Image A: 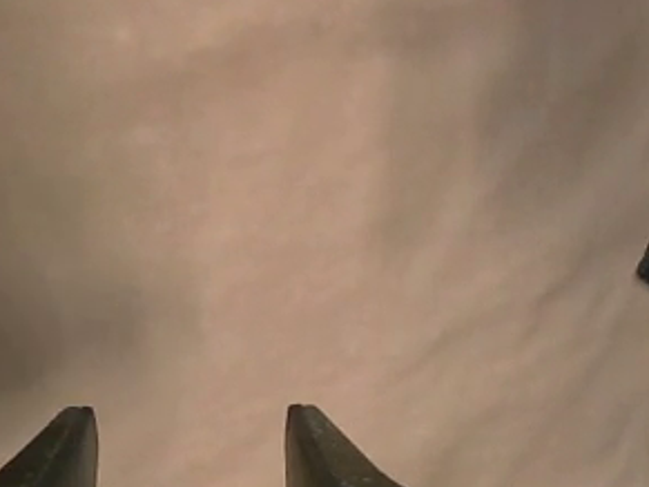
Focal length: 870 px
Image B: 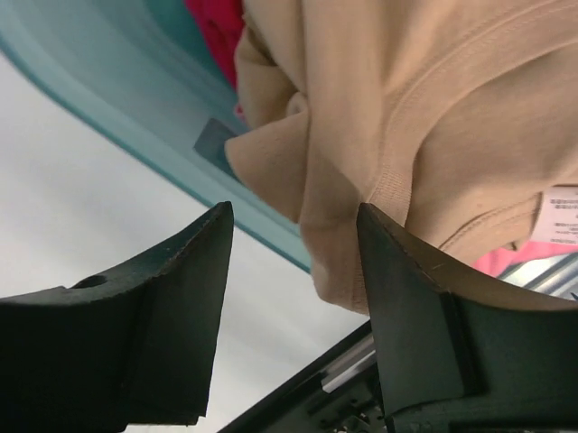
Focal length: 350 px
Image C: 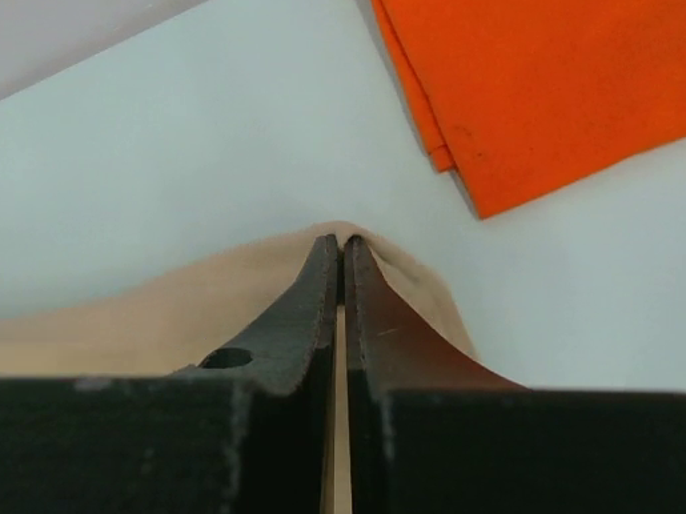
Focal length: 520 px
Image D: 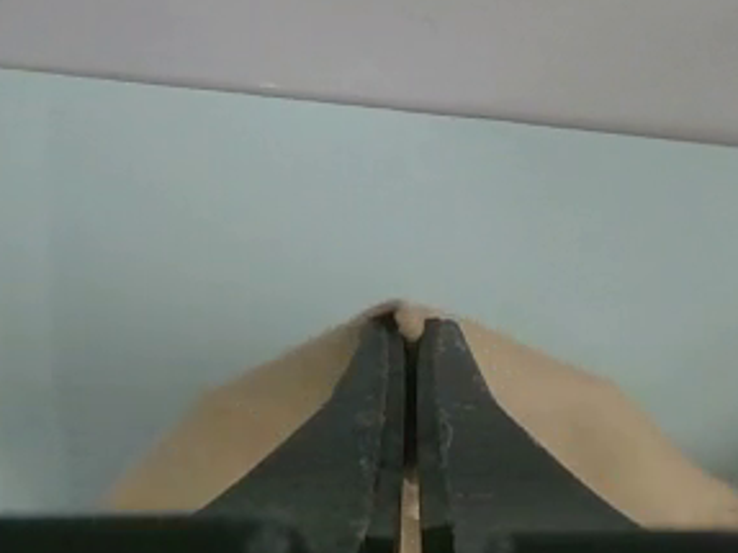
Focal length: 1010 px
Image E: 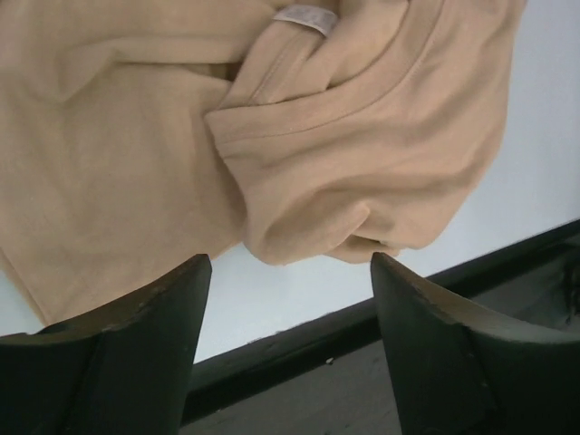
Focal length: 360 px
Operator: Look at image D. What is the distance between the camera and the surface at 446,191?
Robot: 360 millimetres.
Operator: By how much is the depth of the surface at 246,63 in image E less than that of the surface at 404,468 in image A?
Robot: 39 millimetres.
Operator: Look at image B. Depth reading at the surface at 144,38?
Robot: 241 millimetres.
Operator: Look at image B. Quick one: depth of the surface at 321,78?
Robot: 139 millimetres.
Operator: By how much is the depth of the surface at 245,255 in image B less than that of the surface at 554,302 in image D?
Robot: 68 millimetres.
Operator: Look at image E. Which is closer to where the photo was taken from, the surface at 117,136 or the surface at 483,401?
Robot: The surface at 483,401.
